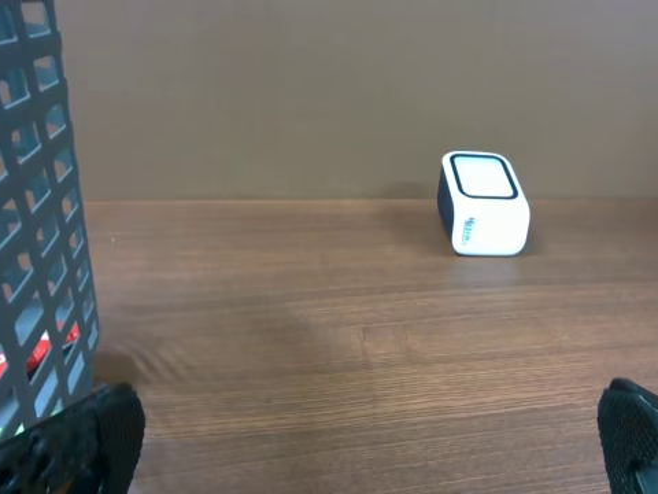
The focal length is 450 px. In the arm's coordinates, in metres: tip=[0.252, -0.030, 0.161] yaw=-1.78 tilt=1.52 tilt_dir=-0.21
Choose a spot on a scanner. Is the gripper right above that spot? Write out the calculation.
Scanner: at (485, 206)
Spot straight below the gripper: below the image
Error right in the image ≈ 0.132 m
Error up in the image ≈ 0.392 m
Image right, in the arm's axes = (cos(yaw), sin(yaw)) = (cos(-1.78), sin(-1.78)) = (-0.208, -0.978)
Image up, in the arm's axes = (-sin(yaw), cos(yaw)) = (0.978, -0.208)
Move = error right × image right + error up × image up = 0.132 × (-0.208, -0.978) + 0.392 × (0.978, -0.208) = (0.356, -0.211) m
Target = tip + move = (0.252, -0.030) + (0.356, -0.211) = (0.608, -0.241) m
Length of the move = √(0.356² + (-0.211)²) = 0.414 m
Lined up (within 0.02 m)? 0.414 ≥ 0.02, so no
